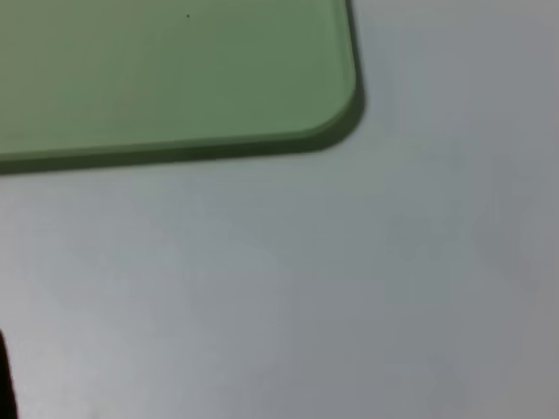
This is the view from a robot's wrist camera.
**What's the horizontal direction, as seen in this image, that the tray at pixel [115, 1] should be moved to line up with the gripper?**
Right.

**Would the fingertips move past the tray at pixel [115, 1] with the gripper advancing 60 cm?**
Yes.

